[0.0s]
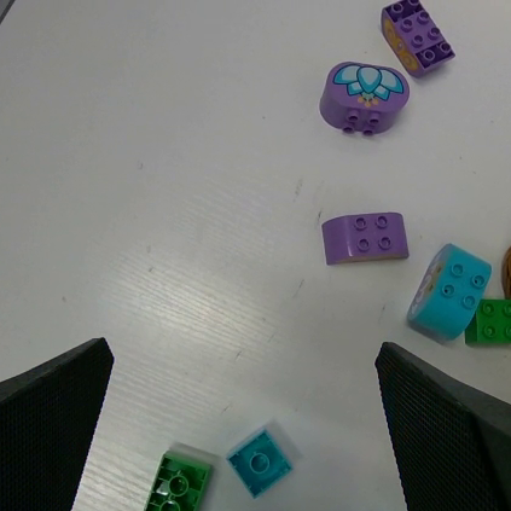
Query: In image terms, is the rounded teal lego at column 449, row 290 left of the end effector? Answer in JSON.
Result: {"result": false}
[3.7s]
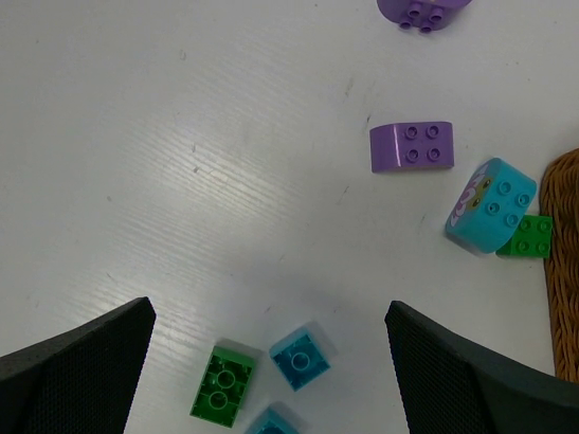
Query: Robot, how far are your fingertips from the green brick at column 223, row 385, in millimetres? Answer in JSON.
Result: {"result_mm": 160}
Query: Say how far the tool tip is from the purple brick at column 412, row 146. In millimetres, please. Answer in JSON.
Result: {"result_mm": 197}
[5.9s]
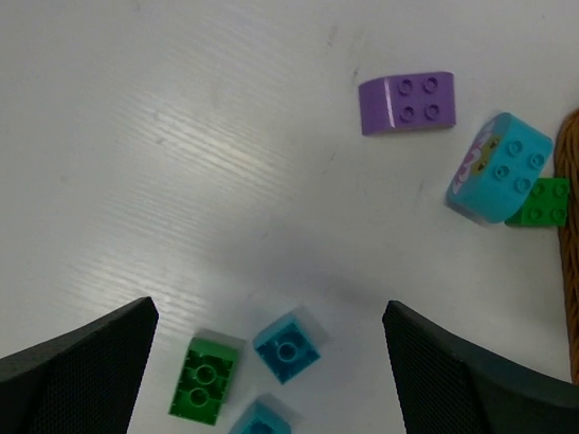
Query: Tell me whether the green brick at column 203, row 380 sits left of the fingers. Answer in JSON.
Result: {"result": true}
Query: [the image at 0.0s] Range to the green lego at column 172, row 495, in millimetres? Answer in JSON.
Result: {"result_mm": 303}
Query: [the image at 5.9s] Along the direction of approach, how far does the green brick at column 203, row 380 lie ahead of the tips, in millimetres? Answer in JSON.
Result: {"result_mm": 25}
